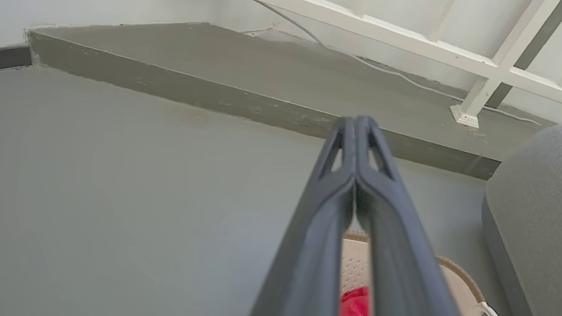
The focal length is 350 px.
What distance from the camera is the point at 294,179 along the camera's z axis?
70.7 centimetres

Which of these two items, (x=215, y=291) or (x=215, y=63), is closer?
(x=215, y=291)

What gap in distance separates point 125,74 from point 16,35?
0.634 ft

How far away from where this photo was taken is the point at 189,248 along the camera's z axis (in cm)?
56.9

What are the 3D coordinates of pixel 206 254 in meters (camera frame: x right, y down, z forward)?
(-0.107, 0.141, 0.567)

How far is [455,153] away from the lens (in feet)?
2.629

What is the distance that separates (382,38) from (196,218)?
534mm

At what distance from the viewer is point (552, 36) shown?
2.834 feet

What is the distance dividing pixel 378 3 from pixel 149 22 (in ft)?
1.957

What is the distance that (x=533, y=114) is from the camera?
3.453ft

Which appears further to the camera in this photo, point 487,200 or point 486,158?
point 486,158

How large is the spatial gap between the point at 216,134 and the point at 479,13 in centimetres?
81.1

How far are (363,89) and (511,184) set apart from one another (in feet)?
1.401

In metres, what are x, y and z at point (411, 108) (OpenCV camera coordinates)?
(0.340, -0.127, 0.871)

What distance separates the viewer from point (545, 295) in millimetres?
470

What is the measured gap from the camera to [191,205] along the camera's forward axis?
0.618m

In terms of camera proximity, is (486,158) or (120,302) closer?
(120,302)

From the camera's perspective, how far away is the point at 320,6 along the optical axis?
2.363ft

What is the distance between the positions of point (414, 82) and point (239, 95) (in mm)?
546

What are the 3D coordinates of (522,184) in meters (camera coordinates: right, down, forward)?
(0.414, 0.051, 0.553)

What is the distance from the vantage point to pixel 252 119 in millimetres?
789

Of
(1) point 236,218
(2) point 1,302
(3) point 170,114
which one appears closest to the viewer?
(2) point 1,302

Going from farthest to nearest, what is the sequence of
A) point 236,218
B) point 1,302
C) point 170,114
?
1. point 170,114
2. point 236,218
3. point 1,302
